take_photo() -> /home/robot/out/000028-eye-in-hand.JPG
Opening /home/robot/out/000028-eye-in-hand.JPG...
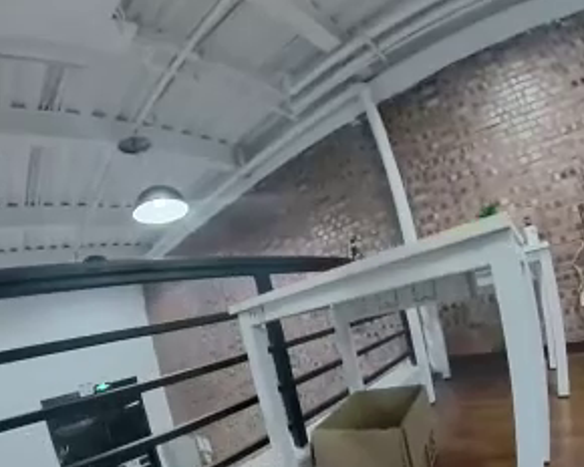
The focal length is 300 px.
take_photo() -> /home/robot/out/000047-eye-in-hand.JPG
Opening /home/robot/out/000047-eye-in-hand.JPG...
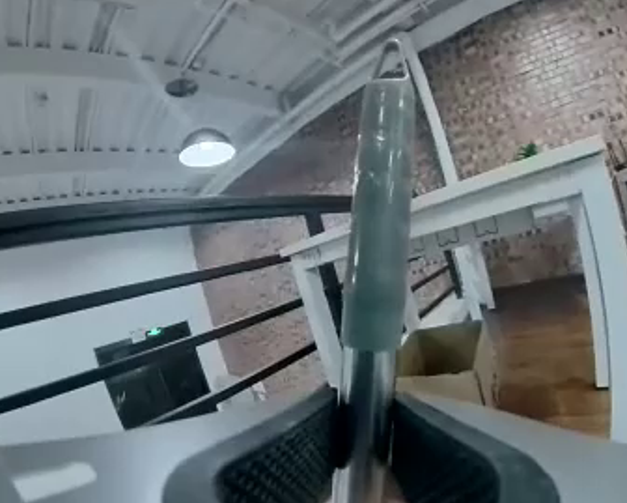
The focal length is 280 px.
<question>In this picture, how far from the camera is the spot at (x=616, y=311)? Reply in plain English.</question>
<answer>The spot at (x=616, y=311) lies at roughly 0.9 feet from the camera.</answer>
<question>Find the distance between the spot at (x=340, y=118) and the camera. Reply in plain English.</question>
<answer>The spot at (x=340, y=118) sits 9.3 feet from the camera.</answer>
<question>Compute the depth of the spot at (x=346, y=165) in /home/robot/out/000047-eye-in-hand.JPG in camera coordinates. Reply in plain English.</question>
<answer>Relative to the camera, the spot at (x=346, y=165) in /home/robot/out/000047-eye-in-hand.JPG sits at a depth of 9.4 feet.</answer>
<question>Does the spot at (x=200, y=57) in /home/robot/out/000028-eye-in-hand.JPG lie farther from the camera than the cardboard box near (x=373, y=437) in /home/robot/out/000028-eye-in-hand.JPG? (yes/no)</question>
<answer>Yes.</answer>
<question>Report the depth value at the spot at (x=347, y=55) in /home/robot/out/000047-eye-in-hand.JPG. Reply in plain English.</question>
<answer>Measured from the camera, the spot at (x=347, y=55) in /home/robot/out/000047-eye-in-hand.JPG is 7.5 feet away.</answer>
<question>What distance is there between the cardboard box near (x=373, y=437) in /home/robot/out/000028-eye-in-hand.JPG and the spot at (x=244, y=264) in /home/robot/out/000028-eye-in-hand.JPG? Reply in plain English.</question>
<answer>The estimated distance from the spot at (x=244, y=264) in /home/robot/out/000028-eye-in-hand.JPG to the cardboard box near (x=373, y=437) in /home/robot/out/000028-eye-in-hand.JPG is 2.6 feet.</answer>
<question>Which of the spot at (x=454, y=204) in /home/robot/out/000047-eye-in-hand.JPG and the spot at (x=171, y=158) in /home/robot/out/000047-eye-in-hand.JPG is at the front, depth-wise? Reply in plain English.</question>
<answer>Measured from the camera, the closer of the spot at (x=454, y=204) in /home/robot/out/000047-eye-in-hand.JPG and the spot at (x=171, y=158) in /home/robot/out/000047-eye-in-hand.JPG is the spot at (x=454, y=204) in /home/robot/out/000047-eye-in-hand.JPG.</answer>
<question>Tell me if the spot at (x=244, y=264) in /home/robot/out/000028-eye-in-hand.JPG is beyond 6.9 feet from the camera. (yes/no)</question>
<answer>No.</answer>
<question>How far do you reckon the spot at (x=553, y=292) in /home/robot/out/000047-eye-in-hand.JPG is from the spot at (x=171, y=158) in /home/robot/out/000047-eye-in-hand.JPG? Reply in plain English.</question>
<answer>Straight-line distance, the spot at (x=553, y=292) in /home/robot/out/000047-eye-in-hand.JPG to the spot at (x=171, y=158) in /home/robot/out/000047-eye-in-hand.JPG: 16.5 feet.</answer>
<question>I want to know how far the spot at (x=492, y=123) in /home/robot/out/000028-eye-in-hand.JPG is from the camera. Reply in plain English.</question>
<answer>The picture puts the spot at (x=492, y=123) in /home/robot/out/000028-eye-in-hand.JPG at a depth of 6.6 feet.</answer>
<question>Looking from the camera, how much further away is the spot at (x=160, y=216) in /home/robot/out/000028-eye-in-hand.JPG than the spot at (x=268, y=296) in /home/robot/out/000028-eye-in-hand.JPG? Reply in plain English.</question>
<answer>The depth gap between the spot at (x=268, y=296) in /home/robot/out/000028-eye-in-hand.JPG and the farther spot at (x=160, y=216) in /home/robot/out/000028-eye-in-hand.JPG is 6.3 feet.</answer>
